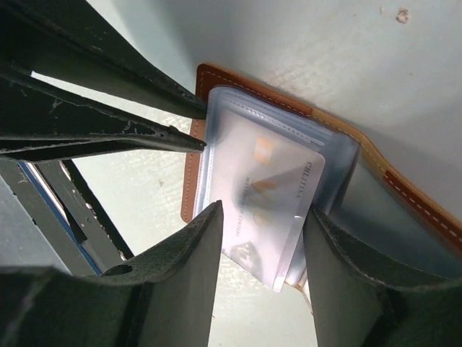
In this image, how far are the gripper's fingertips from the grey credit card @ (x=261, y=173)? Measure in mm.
18

